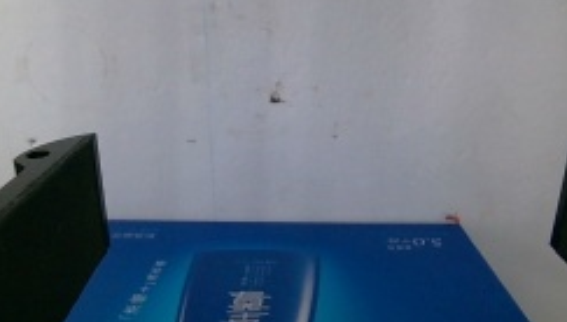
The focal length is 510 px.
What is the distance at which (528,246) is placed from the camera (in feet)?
1.06

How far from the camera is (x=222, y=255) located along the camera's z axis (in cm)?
27.4

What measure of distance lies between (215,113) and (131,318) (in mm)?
133

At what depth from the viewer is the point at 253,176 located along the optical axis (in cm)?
31.5

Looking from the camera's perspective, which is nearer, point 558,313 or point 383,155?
point 383,155

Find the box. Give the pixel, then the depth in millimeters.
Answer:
[281, 316], 219 millimeters

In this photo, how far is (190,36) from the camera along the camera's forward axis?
29.4cm

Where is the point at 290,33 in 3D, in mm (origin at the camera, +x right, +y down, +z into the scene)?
(4, -74, 292)

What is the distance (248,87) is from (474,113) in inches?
5.35

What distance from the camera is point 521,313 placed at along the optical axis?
22.2cm

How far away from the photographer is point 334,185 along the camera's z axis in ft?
1.03

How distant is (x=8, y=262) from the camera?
0.07m

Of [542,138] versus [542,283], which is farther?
[542,283]

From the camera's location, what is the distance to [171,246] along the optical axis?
28.6 cm

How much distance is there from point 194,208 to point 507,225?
0.649ft

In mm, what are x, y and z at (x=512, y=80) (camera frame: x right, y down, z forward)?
(135, -47, 295)

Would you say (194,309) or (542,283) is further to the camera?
(542,283)

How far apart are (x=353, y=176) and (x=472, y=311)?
0.11 m
